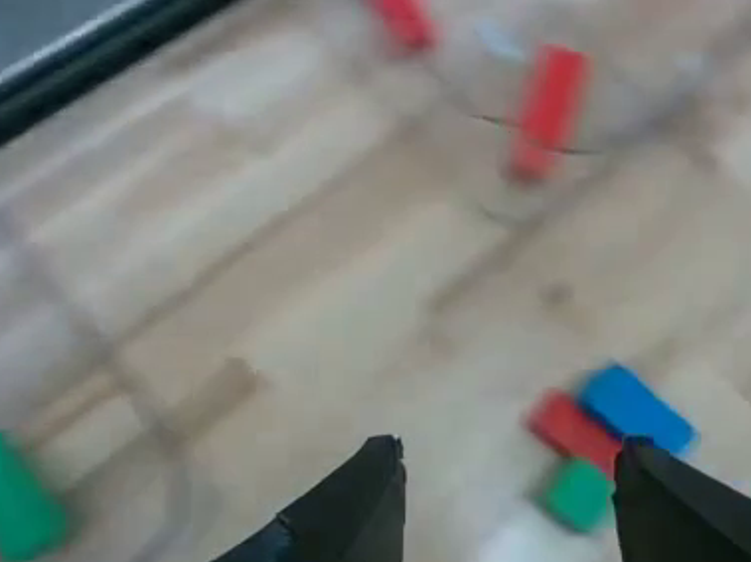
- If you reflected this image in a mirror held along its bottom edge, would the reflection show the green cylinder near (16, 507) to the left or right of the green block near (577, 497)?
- left
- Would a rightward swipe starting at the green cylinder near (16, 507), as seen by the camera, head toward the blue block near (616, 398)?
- yes
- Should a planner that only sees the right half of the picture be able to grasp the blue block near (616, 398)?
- yes
